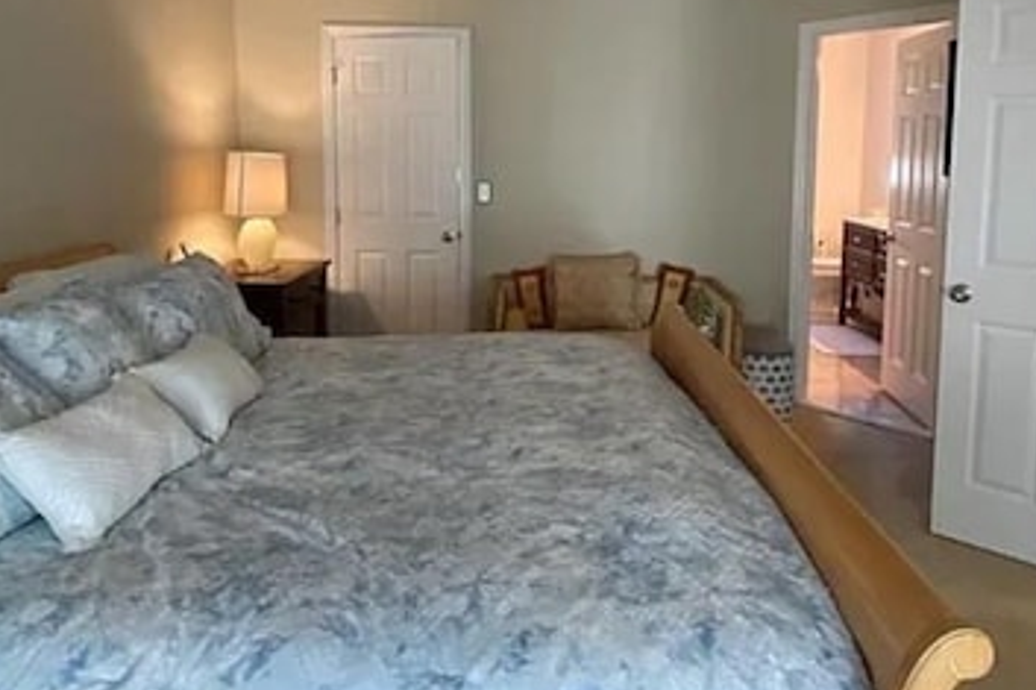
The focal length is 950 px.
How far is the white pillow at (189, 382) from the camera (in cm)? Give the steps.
Endpoints: (141, 365), (222, 440)
Real size ≈ 26.7 cm
Apparent size = √((222 − 141)² + (440 − 365)²) = 110 px
Distance from the camera = focal length × real size ÷ apparent size = 950 × 26.7 ÷ 110 = 230.6 cm
